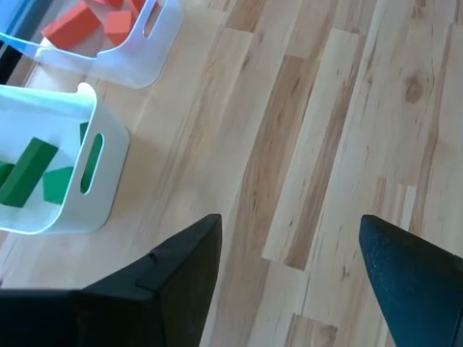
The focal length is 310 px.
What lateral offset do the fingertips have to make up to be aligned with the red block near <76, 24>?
24.1 cm left
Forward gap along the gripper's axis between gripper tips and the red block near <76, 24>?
31.2 cm
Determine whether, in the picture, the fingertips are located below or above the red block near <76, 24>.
below
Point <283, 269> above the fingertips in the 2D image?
no
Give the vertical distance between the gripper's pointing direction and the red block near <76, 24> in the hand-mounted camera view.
10.0 cm up
